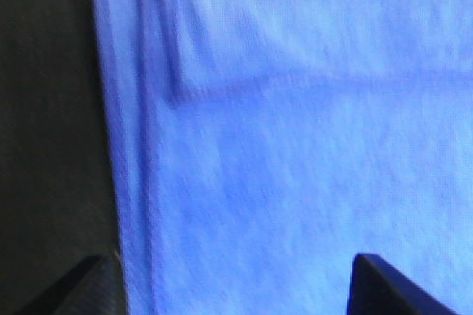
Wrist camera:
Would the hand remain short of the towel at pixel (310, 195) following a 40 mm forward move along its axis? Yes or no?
yes
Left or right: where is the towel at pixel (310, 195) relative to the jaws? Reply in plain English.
Easy: right.
